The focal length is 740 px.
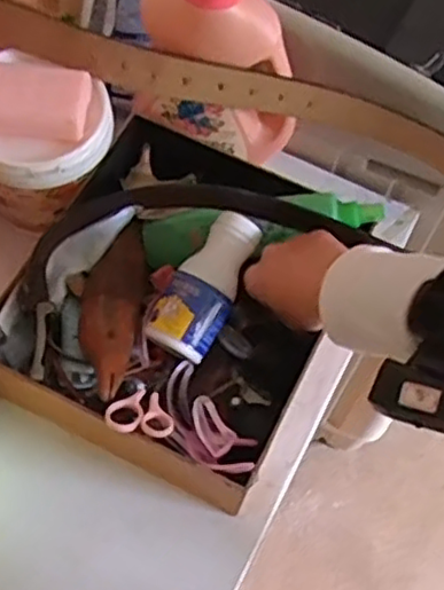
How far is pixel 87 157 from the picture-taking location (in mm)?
628

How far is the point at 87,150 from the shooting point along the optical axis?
2.056 ft

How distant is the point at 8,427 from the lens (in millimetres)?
616

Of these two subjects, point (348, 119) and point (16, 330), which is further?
point (348, 119)

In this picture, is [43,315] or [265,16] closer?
[43,315]

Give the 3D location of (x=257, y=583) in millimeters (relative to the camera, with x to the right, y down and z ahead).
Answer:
(63, 506, 1264)

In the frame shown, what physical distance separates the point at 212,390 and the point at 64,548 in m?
0.176

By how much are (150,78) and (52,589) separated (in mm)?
425

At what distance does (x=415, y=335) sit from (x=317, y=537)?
962mm

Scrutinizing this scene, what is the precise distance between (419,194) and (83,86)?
343 millimetres

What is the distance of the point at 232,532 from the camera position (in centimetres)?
59.0

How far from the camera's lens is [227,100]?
0.653 m

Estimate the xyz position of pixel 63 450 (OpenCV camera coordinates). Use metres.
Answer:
(-0.133, 0.131, 0.613)

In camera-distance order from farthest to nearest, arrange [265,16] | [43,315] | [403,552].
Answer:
[403,552], [265,16], [43,315]

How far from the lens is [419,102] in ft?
2.222

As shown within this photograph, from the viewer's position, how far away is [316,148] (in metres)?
0.777

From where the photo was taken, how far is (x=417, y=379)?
0.450m

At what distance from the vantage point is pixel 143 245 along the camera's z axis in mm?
669

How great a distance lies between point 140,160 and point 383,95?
0.745 feet

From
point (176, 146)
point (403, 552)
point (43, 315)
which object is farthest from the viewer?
point (403, 552)

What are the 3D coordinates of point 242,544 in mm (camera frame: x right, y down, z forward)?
(17, 202, 586)

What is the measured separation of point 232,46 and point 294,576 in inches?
37.33

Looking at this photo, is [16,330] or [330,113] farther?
[330,113]
